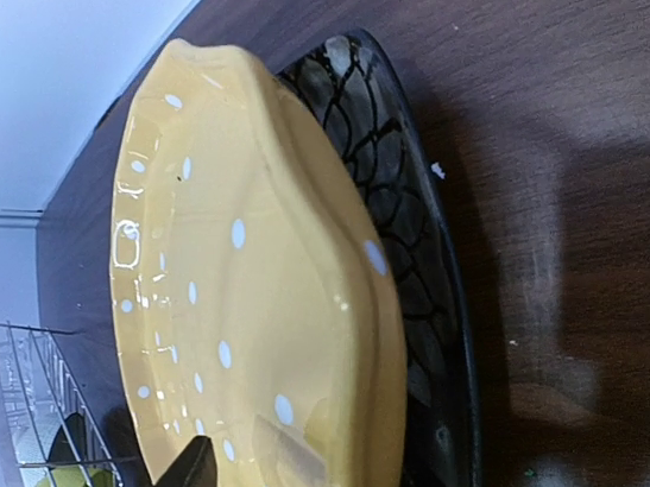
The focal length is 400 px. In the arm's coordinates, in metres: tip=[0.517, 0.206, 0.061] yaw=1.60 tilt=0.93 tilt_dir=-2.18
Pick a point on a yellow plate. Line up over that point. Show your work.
Yellow plate: pixel (248, 269)
Spot straight below the gripper: (394, 414)
Error right in the image: about -0.022 m
Error up in the image: about 0.050 m
Image right, in the arm's axes = (cos(yaw), sin(yaw)) = (cos(1.60), sin(1.60)) = (-0.029, 1.000)
Image up, in the arm's axes = (-sin(yaw), cos(yaw)) = (-1.000, -0.029)
Move = error right * image right + error up * image up = -0.022 * (-0.029, 1.000) + 0.050 * (-1.000, -0.029) = (-0.049, -0.023) m
Goal = tip + move = (0.517, 0.206) + (-0.049, -0.023) = (0.468, 0.183) m
Distance to move = sqrt((-0.049)^2 + (-0.023)^2) = 0.054 m
Lined up to begin with (within 0.02 m)? 0.054 >= 0.02, so no
